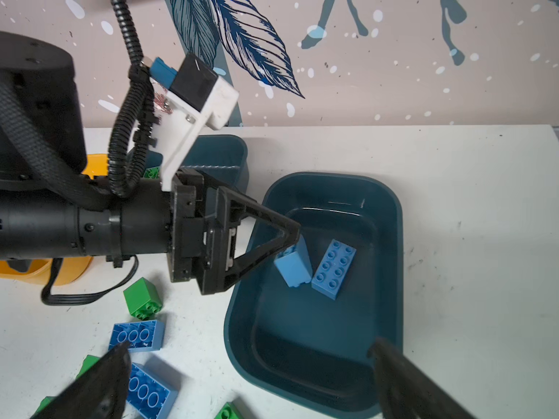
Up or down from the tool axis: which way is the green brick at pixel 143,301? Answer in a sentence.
Move down.

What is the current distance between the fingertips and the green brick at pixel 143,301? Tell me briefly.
Around 0.284m to the green brick at pixel 143,301.

